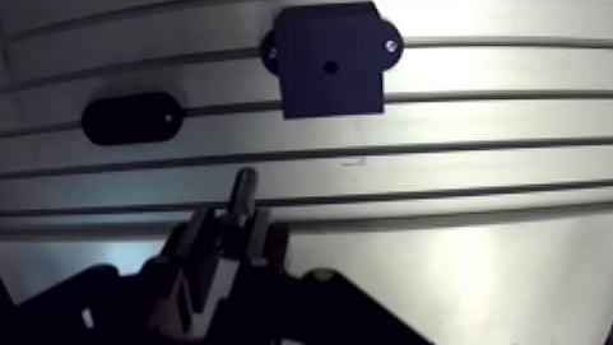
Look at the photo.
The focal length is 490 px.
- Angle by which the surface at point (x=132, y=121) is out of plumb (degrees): 66
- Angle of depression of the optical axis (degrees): 62
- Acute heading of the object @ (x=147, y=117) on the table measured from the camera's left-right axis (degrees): 0
